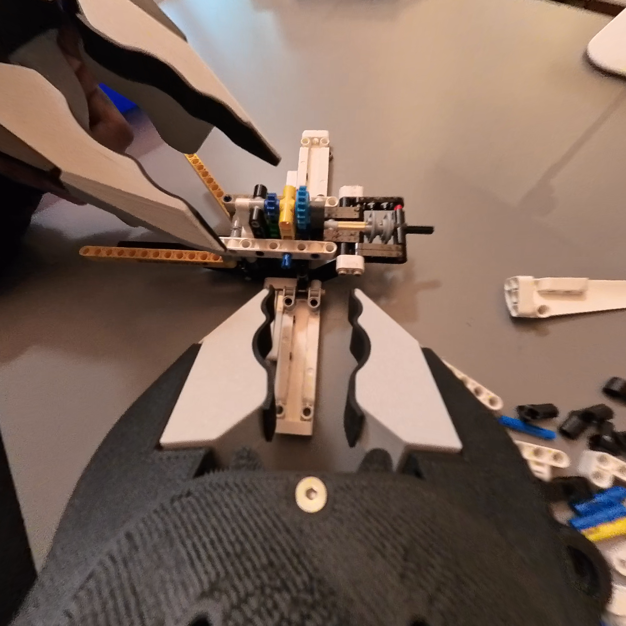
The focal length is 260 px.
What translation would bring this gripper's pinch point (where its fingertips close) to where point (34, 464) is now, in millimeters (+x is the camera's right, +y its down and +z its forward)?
(-184, 114, 21)

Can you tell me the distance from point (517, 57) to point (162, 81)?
29.0 cm

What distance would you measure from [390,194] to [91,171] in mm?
180

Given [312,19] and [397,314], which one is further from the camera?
[312,19]

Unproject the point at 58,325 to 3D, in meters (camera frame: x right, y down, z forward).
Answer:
(-0.203, 0.010, 0.209)

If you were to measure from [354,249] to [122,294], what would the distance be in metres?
0.187

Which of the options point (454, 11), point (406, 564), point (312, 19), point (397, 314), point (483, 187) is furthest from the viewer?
point (312, 19)

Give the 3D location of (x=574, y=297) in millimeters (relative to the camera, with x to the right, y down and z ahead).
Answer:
(152, -9, 153)

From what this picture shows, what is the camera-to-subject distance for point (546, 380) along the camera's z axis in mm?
143

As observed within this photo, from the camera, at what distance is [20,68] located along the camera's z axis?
9.7cm

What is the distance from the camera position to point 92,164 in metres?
0.104

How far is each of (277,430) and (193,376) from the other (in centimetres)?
8.6

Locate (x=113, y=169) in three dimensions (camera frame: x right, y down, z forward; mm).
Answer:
(-81, -59, 107)

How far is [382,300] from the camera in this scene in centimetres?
17.4

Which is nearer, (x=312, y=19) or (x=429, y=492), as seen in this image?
(x=429, y=492)

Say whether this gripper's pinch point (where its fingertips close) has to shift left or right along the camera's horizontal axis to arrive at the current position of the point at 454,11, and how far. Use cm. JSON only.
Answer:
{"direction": "right", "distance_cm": 14.1}

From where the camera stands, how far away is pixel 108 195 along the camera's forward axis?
108 mm

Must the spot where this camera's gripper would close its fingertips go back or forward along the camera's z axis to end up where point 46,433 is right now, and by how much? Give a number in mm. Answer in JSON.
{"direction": "forward", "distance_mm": 27}

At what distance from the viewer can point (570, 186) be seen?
17.9cm

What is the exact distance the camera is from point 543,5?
0.244 meters

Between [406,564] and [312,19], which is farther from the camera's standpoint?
[312,19]

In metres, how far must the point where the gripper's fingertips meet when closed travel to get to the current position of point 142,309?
0.141

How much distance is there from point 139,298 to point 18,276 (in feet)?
0.435

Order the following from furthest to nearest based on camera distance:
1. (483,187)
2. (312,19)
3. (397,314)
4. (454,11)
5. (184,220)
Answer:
(312,19), (454,11), (483,187), (397,314), (184,220)

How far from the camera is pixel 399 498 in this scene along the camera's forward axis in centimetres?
4.9

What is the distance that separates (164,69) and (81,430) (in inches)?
8.57

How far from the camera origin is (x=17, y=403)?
0.627 feet
